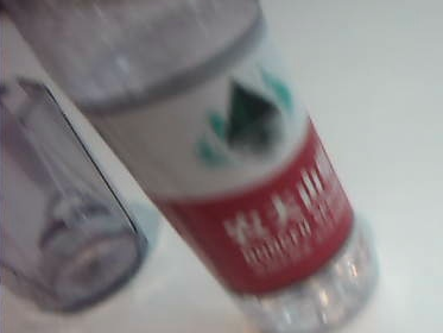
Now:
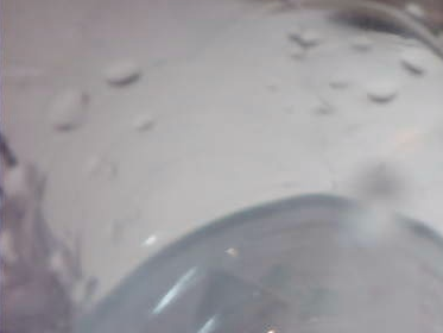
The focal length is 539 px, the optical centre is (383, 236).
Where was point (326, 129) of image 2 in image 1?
hidden
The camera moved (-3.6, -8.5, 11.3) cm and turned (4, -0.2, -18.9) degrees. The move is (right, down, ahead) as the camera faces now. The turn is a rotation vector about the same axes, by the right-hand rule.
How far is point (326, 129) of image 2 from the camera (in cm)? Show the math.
Same point in image 1: hidden, so can't triangulate
Depth by eye ~ 38.7 cm
